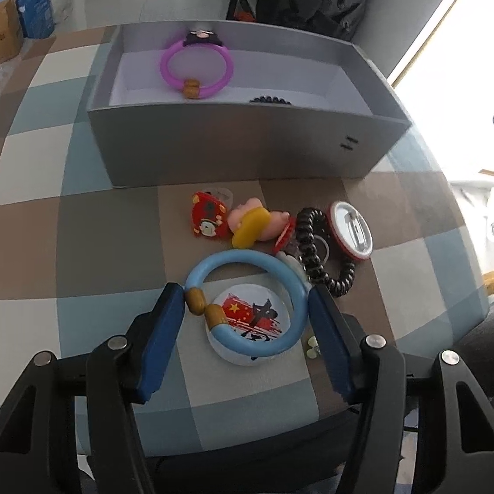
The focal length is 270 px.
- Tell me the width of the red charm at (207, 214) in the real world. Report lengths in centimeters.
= 1.9
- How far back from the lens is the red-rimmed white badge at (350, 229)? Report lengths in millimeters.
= 159
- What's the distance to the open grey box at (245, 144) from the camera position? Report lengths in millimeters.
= 135
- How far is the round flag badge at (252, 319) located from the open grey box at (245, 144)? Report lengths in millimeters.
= 89
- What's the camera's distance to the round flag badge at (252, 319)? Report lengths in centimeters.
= 12.7
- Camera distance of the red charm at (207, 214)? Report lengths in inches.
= 5.4
